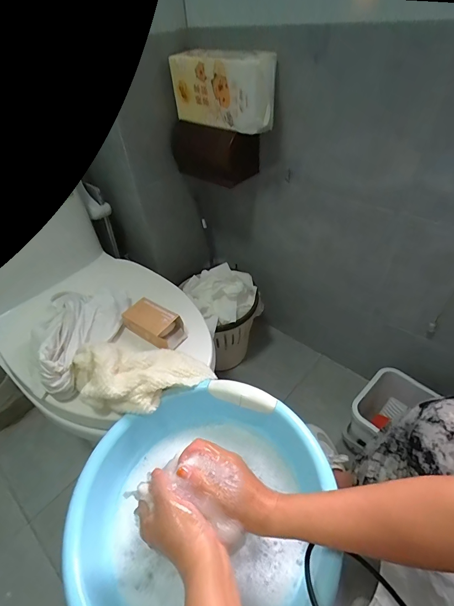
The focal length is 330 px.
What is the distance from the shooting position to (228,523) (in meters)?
0.343

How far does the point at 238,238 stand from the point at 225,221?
0.067 metres

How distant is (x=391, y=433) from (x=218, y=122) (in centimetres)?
72.4

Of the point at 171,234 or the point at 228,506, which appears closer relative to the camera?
the point at 228,506

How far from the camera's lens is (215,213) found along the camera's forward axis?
102.7 cm

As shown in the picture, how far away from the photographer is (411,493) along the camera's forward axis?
314 millimetres

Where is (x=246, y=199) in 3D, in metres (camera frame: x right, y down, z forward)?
(0.055, -0.290, 0.922)

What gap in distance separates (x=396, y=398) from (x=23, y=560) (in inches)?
39.84

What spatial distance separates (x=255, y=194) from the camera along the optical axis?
90.4cm

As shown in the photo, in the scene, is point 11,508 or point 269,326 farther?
point 269,326

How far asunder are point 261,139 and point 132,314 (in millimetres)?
516

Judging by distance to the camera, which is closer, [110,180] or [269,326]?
[110,180]

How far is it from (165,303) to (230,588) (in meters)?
0.517

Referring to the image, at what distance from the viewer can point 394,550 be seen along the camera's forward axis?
312 mm

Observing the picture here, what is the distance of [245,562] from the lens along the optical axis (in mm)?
435

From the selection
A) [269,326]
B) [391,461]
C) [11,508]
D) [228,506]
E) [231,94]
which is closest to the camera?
[228,506]

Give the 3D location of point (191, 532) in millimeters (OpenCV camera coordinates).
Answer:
(-35, 228, 326)

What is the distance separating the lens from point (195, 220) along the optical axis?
101.2 centimetres

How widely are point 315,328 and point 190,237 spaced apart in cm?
49.6

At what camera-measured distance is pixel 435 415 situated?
486 mm

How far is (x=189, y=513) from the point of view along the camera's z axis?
0.338 metres

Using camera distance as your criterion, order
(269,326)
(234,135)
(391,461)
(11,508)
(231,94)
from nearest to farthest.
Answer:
(391,461) → (231,94) → (234,135) → (11,508) → (269,326)

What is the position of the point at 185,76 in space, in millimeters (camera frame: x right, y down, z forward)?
(-93, -502, 727)
